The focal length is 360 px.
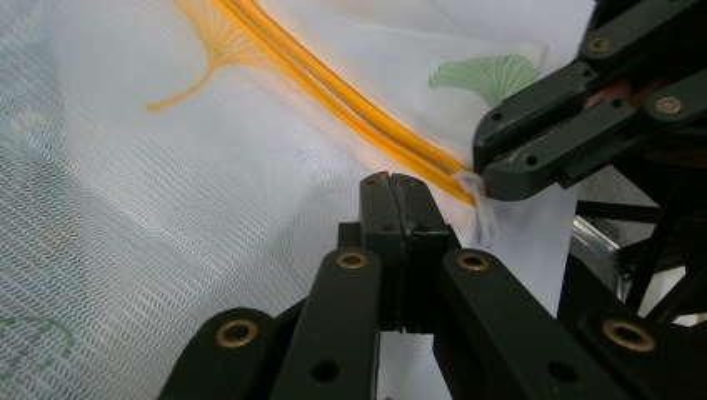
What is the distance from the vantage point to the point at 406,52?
15.3cm

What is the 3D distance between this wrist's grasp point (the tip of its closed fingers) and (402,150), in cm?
2.7

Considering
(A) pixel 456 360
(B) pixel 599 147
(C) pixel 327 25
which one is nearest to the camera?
(A) pixel 456 360

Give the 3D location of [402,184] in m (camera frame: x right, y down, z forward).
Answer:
(0.012, -0.004, 0.092)

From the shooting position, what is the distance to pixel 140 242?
0.286 feet

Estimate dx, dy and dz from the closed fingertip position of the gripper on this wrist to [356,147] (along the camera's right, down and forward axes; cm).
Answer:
(-0.9, -2.5, 0.9)

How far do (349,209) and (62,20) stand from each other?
97 millimetres

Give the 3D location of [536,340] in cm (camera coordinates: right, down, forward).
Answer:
(2.5, 1.9, 4.9)

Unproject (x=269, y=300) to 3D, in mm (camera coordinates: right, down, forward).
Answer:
(-22, 26, 93)

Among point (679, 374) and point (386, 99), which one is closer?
point (679, 374)

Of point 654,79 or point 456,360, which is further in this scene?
point 654,79

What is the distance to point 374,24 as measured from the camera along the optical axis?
157 mm

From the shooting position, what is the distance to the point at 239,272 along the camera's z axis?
0.301ft

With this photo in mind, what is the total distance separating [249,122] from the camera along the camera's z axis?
4.41 inches

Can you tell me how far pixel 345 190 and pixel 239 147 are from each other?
35 millimetres

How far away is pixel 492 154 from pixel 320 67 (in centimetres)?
6.8

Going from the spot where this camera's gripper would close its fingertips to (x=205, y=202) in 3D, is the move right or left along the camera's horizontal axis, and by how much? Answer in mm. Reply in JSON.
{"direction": "left", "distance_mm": 48}

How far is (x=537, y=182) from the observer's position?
0.343 feet

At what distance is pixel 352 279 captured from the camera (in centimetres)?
6.4

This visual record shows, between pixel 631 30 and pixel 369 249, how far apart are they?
0.107m

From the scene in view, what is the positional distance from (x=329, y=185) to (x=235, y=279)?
3.9 centimetres

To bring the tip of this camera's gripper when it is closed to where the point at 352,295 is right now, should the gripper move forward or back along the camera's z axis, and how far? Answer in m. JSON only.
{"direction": "back", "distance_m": 0.054}

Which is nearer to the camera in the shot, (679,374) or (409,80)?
(679,374)

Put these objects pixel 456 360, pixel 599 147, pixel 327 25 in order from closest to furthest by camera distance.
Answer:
pixel 456 360 < pixel 599 147 < pixel 327 25

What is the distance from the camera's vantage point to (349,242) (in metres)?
0.085

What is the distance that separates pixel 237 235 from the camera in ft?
0.311
